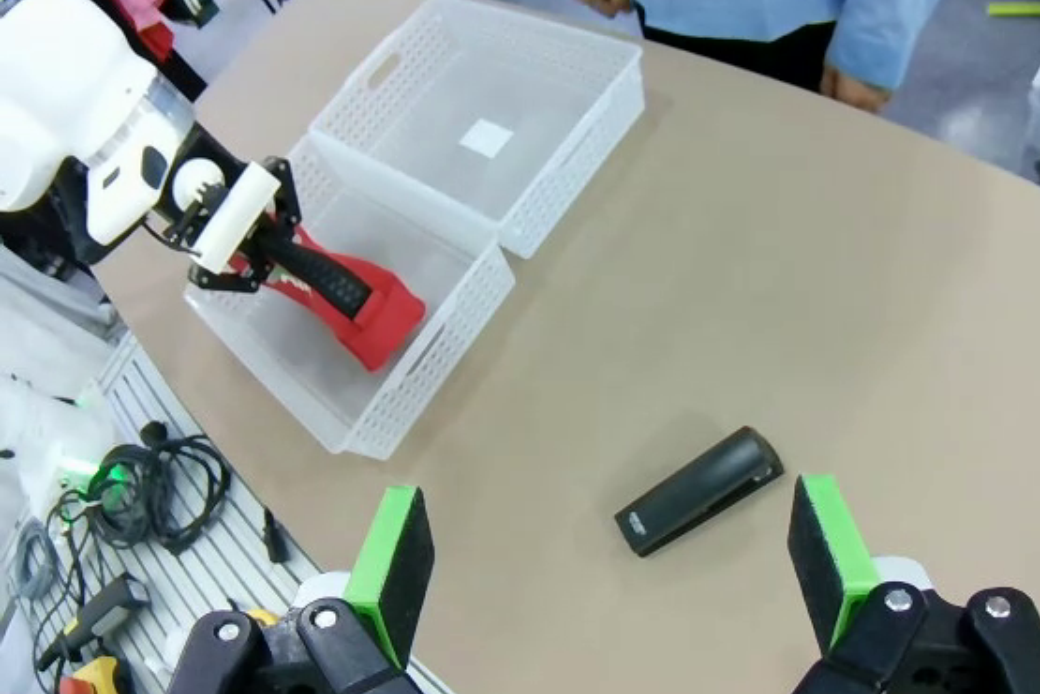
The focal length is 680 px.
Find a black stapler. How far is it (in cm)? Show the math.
Position in the image: (698, 490)
Edges: (624, 536), (771, 445)
Apparent span = sqrt((771 - 624)^2 + (536 - 445)^2) = 173 px
Real span: about 11.5 cm
Depth = focal length * real span / apparent span = 680 * 11.5 / 173 = 45.2 cm
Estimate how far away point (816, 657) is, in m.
0.403
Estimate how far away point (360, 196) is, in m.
0.687
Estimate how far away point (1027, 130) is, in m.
1.525
